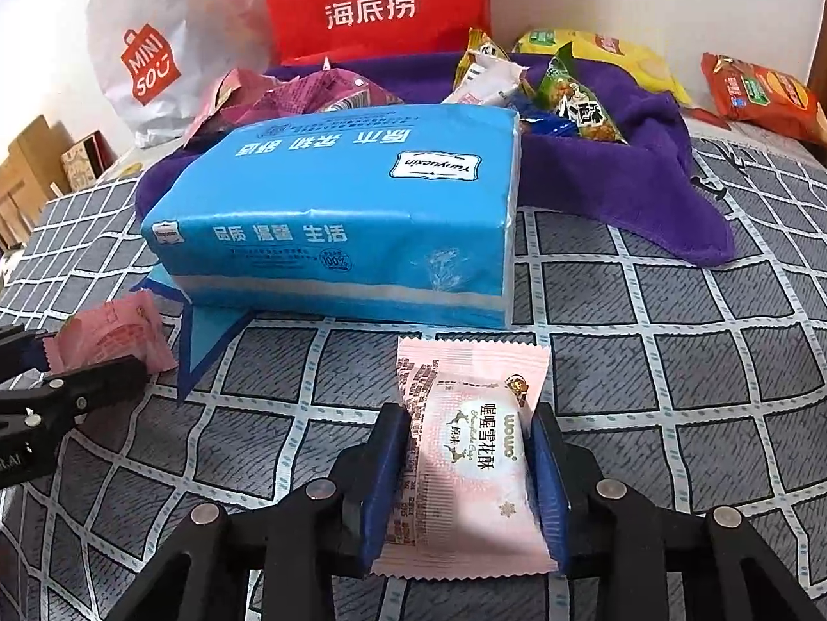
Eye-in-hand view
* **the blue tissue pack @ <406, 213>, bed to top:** 6 centimetres
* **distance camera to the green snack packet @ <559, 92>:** 20 centimetres
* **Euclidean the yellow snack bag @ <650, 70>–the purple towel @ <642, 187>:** 25 centimetres
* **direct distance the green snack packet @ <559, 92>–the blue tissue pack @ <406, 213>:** 16 centimetres
